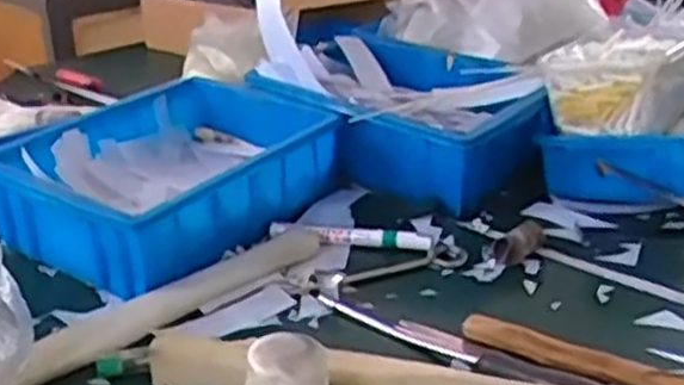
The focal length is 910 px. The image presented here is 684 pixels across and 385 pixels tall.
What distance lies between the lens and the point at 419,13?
38.49 inches

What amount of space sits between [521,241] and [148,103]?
0.38 m

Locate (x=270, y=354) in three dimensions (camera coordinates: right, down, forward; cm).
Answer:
(-4.0, 9.0, 50.2)

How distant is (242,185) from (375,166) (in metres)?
0.14

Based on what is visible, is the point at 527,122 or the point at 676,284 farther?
the point at 527,122

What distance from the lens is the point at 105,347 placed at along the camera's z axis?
2.096 feet

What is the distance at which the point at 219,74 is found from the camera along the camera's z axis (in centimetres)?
90.8

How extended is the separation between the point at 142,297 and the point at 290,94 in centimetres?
27.2

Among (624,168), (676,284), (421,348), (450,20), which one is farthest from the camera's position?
(450,20)

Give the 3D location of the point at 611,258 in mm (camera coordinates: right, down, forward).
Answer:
(218, 53, 742)

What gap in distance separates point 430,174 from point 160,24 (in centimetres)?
63.2

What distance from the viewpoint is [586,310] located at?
2.222 ft

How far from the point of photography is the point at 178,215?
66.7 centimetres

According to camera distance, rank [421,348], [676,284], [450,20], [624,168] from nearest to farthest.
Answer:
[421,348] → [676,284] → [624,168] → [450,20]

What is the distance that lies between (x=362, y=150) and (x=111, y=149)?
0.23 m

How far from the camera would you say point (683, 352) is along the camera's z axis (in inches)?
24.70

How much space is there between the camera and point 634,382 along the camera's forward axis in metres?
0.57

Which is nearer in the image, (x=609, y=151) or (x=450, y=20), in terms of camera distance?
(x=609, y=151)

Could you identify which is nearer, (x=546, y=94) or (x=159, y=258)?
(x=159, y=258)

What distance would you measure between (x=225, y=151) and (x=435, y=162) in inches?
8.77

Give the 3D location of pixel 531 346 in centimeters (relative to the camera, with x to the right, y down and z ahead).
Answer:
(12.7, 10.3, 61.1)

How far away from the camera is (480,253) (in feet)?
2.43

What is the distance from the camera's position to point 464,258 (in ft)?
2.44
